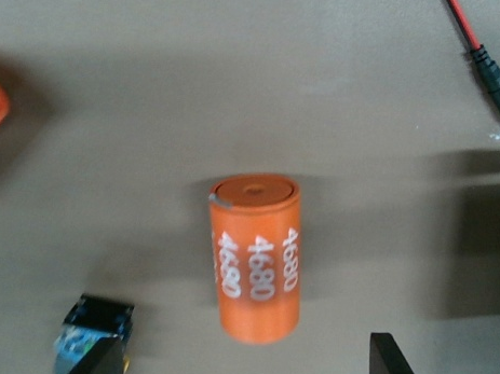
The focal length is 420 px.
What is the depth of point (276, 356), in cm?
27.9
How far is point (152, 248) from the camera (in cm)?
24.3
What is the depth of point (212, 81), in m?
0.209
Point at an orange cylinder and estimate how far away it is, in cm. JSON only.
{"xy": [254, 207], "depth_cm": 19.2}
